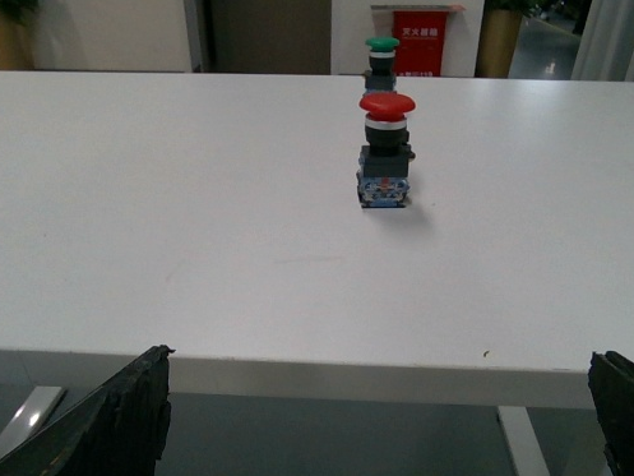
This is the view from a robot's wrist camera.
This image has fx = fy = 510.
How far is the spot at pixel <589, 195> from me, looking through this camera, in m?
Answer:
about 0.398 m
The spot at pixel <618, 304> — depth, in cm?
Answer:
about 27.7 cm
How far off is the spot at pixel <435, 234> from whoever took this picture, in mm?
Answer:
about 343 mm
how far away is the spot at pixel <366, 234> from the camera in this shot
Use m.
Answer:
about 0.344 m
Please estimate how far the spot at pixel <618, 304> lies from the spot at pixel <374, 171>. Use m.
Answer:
about 0.174 m
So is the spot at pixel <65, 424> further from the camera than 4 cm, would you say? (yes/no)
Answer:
yes
